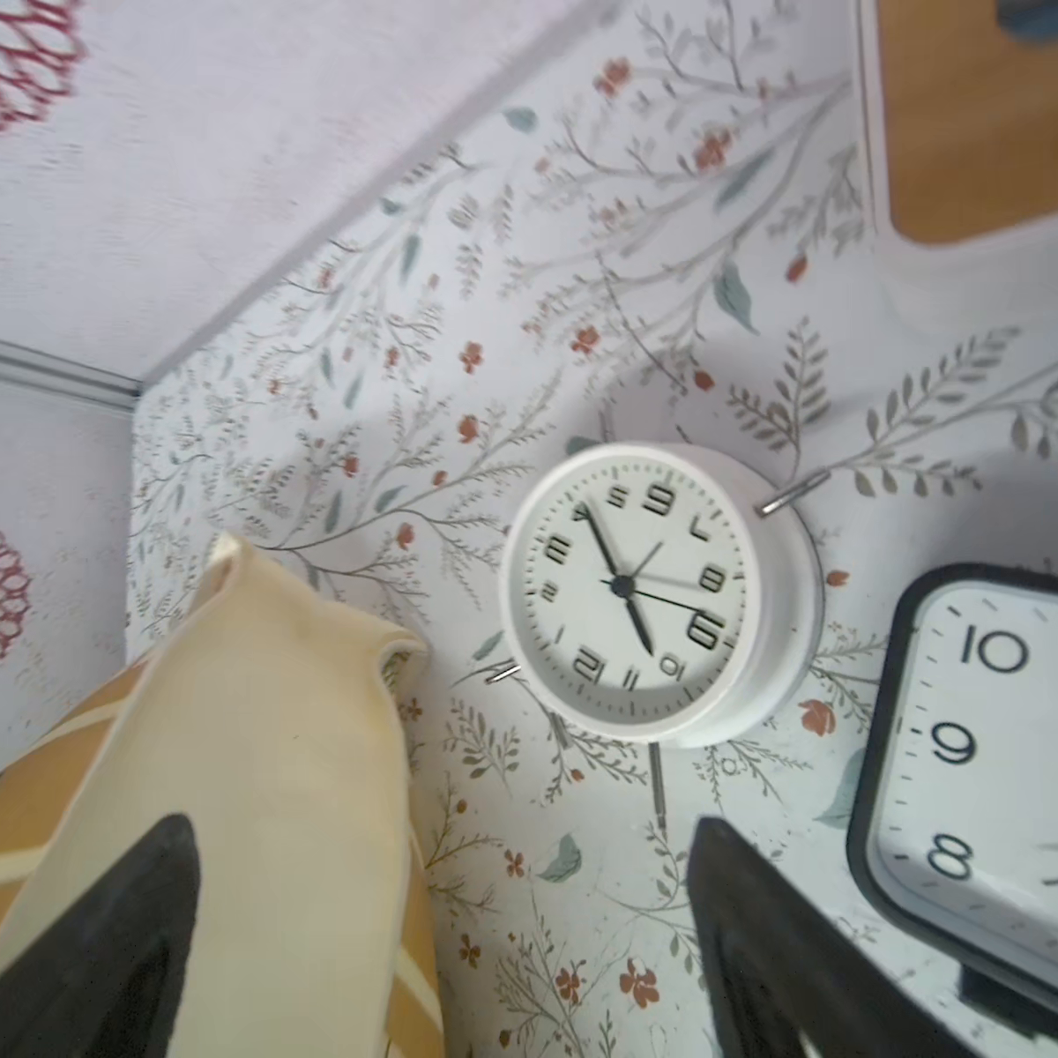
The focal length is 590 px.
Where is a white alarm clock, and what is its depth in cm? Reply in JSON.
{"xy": [659, 589], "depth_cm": 21.5}
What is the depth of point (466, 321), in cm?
35.3
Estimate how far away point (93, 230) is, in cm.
49.6
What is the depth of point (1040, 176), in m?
0.145
